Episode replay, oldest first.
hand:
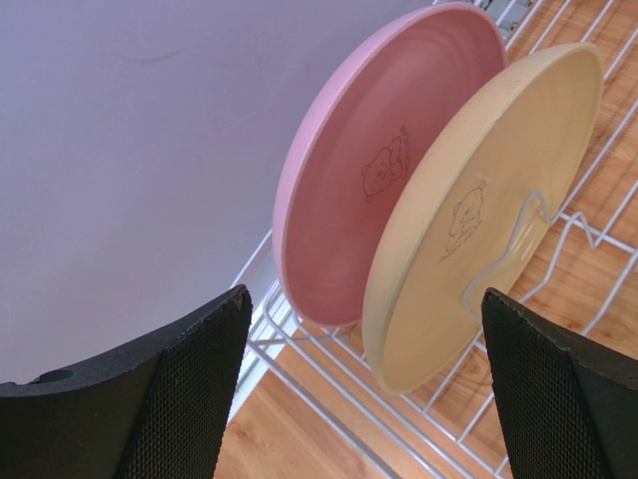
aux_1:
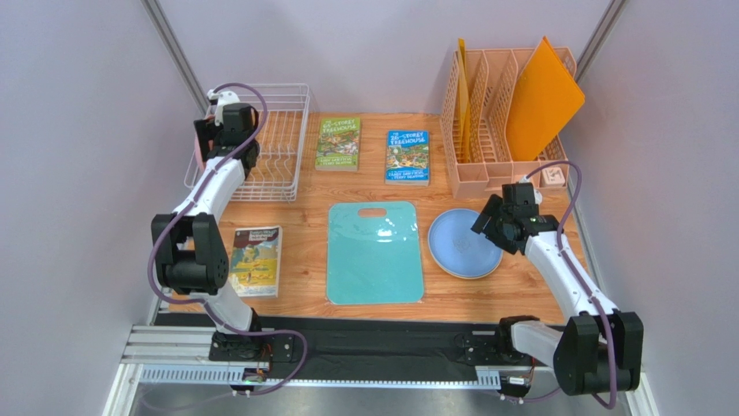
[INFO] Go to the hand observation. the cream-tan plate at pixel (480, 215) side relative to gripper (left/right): right
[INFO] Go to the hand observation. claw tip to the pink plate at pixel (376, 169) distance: 127 millimetres
